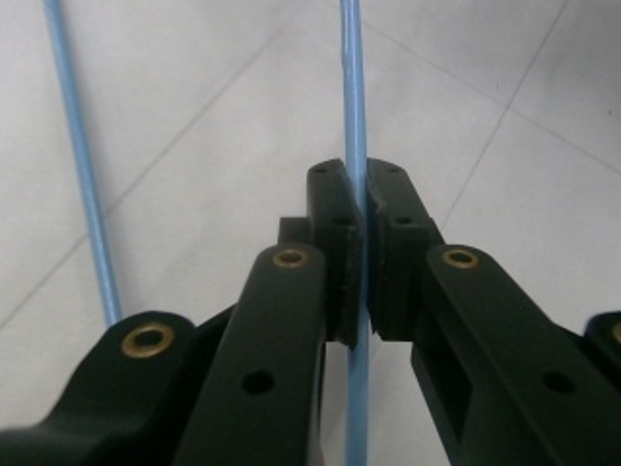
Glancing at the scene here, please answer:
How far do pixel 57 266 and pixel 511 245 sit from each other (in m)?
0.143

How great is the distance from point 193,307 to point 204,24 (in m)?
0.109

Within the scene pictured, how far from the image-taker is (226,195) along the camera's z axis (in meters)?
0.137

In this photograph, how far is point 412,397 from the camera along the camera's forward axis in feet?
0.392

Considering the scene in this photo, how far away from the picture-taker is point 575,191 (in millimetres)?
151

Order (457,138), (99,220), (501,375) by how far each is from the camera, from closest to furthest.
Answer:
(501,375)
(99,220)
(457,138)

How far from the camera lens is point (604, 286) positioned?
13.8cm

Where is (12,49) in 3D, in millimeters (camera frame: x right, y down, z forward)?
(-104, -64, 149)

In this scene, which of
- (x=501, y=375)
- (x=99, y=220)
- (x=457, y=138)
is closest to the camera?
(x=501, y=375)

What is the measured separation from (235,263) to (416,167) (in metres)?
0.071

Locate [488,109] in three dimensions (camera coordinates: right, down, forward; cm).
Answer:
(6.9, -4.8, 16.1)

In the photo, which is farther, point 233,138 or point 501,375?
point 233,138

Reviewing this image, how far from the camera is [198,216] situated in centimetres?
13.3

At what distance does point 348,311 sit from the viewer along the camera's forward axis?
3.63 inches

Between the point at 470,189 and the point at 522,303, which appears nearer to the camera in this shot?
the point at 522,303

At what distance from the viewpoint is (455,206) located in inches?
5.66

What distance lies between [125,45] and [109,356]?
13.3 cm

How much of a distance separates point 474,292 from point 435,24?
14.6cm

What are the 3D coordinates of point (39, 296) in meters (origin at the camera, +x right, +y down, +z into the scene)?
(-0.076, 0.018, 0.120)

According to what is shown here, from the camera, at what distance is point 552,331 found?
6.1 centimetres

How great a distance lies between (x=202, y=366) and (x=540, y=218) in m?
0.129

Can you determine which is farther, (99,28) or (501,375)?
(99,28)

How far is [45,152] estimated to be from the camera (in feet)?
0.445
